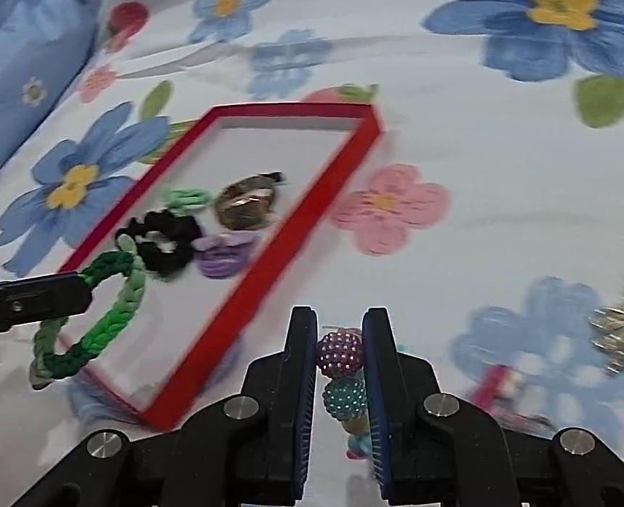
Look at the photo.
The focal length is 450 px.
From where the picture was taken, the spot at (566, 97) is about 11.5 inches away.
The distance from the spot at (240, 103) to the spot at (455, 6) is 10.5 inches.
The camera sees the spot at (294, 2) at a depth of 19.6 inches.
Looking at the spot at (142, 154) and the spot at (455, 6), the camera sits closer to the spot at (455, 6).
